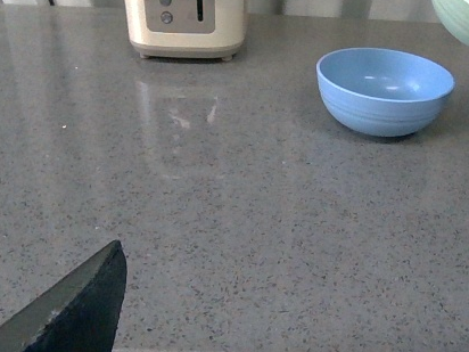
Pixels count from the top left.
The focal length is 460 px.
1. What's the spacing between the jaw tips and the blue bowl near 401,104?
Roughly 12.3 in.
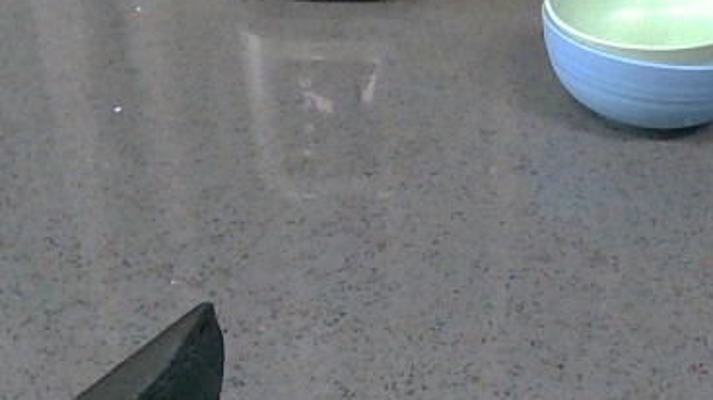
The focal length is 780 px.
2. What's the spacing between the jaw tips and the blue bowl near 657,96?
Roughly 12.6 in.
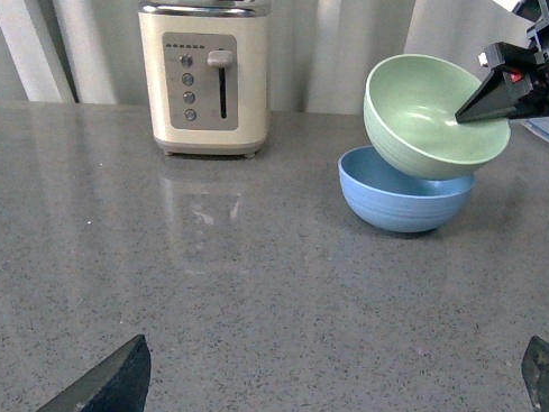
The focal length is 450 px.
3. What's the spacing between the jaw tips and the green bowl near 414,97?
Roughly 16.7 in.
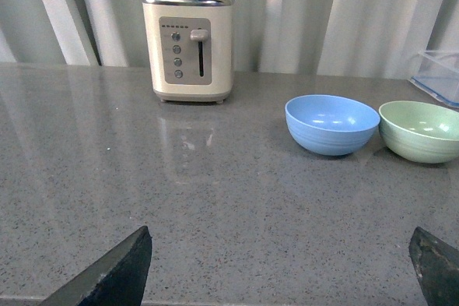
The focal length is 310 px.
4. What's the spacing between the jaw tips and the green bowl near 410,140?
Roughly 14.2 in.
